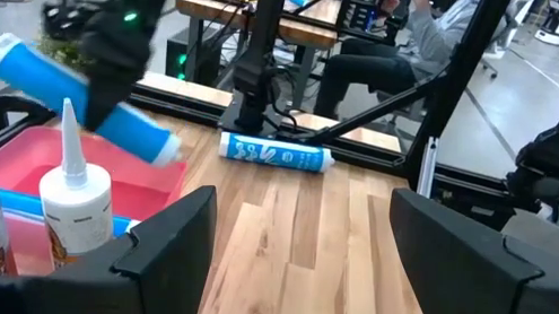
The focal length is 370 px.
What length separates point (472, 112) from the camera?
3.384 metres

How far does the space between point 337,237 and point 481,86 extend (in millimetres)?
4184

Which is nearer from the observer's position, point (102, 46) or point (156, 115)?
point (102, 46)

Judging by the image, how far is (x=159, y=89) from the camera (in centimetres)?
85.3

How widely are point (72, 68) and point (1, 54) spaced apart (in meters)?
0.064

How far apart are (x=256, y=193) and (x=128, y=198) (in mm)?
213

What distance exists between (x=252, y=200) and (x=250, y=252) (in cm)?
11.4

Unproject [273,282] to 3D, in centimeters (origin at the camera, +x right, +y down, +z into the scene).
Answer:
(-0.8, 17.4, 51.2)

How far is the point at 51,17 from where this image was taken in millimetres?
385

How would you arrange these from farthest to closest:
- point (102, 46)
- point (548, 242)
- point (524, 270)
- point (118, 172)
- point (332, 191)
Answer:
point (548, 242)
point (332, 191)
point (118, 172)
point (102, 46)
point (524, 270)

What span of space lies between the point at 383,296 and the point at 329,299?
0.083 m

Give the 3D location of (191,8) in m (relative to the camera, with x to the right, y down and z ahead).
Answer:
(-0.409, -0.689, 1.666)

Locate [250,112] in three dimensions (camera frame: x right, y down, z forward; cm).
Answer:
(-6.3, -9.5, 77.5)

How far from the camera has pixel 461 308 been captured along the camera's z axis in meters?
0.075

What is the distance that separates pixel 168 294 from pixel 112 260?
1.4 cm

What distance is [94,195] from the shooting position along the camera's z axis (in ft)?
0.899

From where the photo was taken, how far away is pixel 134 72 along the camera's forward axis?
1.303ft

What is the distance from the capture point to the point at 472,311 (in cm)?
7.1

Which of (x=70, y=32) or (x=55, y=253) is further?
(x=70, y=32)

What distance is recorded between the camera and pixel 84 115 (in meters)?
0.402

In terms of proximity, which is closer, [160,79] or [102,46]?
[102,46]

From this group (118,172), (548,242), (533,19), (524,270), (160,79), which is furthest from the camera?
(533,19)

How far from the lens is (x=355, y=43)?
1804 millimetres
